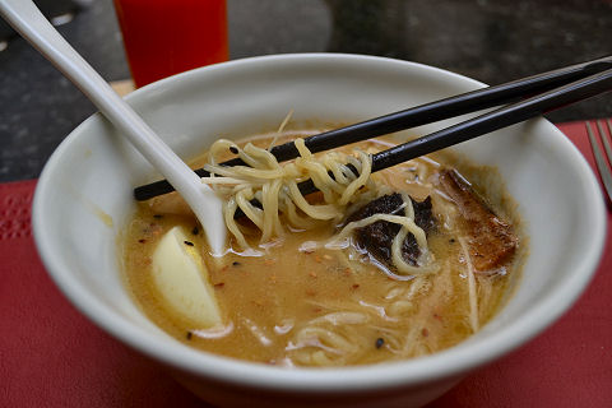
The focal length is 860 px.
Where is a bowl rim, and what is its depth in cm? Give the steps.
Position in the image: (343, 374)
Opposite edges: (47, 267), (573, 297)
Size in the image = sqrt((573 - 47)^2 + (297 - 267)^2) = 527 px
Real size ≈ 16.5 cm
Distance = focal length * real size / size in the image = 860 * 16.5 / 527 = 26.9 cm
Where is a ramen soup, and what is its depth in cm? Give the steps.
Position in the image: (328, 258)
Opposite edges: (125, 265), (523, 250)
Size in the image = sqrt((523 - 125)^2 + (265 - 250)^2) = 398 px
Real size ≈ 16.8 cm
Distance = focal length * real size / size in the image = 860 * 16.8 / 398 = 36.3 cm
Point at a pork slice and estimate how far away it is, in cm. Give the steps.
Position in the image: (480, 225)
Opposite edges: (446, 170), (502, 264)
Size in the image = sqrt((502 - 446)^2 + (264 - 170)^2) = 109 px
Real size ≈ 4.8 cm
Distance = focal length * real size / size in the image = 860 * 4.8 / 109 = 37.9 cm
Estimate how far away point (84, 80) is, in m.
0.37
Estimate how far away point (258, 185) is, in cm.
38.6
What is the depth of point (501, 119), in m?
0.37
